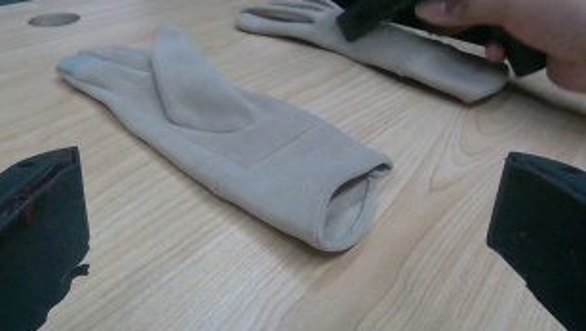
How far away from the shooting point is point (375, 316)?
0.505ft

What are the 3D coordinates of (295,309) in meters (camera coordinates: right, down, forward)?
(0.001, 0.052, 0.153)

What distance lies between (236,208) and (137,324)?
7.0 cm

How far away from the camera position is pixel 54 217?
0.074m

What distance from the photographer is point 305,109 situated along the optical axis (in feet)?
0.903

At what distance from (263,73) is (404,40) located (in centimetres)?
11.3

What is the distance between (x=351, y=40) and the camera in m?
0.348

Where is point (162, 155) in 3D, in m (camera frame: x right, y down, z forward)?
(-0.072, -0.006, 0.221)

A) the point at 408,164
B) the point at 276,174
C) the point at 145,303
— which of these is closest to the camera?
the point at 145,303

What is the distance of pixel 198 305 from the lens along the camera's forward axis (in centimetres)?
14.9

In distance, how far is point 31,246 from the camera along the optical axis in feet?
0.218

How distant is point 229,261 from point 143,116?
12.4 centimetres

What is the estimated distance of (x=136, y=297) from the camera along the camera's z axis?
14.8 cm

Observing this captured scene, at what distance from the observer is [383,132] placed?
0.260 m

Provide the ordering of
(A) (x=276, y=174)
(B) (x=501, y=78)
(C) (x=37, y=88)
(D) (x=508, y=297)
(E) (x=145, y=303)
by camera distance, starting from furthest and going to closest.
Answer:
1. (B) (x=501, y=78)
2. (C) (x=37, y=88)
3. (A) (x=276, y=174)
4. (D) (x=508, y=297)
5. (E) (x=145, y=303)

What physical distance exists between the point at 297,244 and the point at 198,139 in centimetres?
9.4

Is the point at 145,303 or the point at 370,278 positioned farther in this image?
the point at 370,278

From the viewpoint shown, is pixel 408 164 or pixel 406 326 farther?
pixel 408 164

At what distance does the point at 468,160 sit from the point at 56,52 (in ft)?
1.053

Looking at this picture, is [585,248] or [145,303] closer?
[585,248]

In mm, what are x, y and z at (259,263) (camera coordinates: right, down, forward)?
(-14, 40, 168)

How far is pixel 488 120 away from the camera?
0.282 m

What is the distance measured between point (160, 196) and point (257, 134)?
0.242 ft
